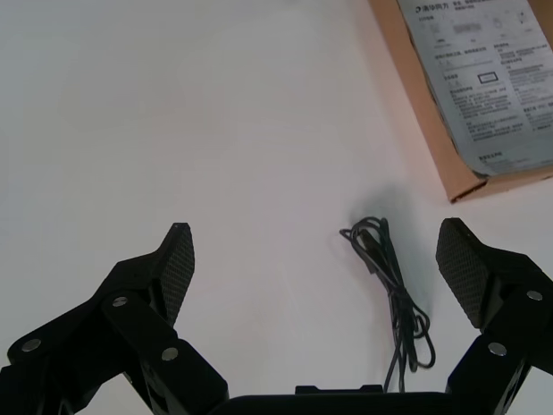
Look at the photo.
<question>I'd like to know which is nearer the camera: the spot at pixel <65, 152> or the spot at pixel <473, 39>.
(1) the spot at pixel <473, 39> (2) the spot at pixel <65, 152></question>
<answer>(2) the spot at pixel <65, 152></answer>
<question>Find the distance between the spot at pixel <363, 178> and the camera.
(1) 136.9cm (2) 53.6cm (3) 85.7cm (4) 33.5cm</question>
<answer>(4) 33.5cm</answer>
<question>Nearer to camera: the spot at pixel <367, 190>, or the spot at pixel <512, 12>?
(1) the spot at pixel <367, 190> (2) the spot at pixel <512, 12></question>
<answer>(1) the spot at pixel <367, 190></answer>
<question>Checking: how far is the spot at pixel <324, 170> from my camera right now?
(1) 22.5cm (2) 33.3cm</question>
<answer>(2) 33.3cm</answer>
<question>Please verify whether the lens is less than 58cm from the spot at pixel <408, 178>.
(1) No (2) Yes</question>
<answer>(2) Yes</answer>
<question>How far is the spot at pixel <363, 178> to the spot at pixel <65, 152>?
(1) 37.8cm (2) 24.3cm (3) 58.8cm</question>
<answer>(2) 24.3cm</answer>
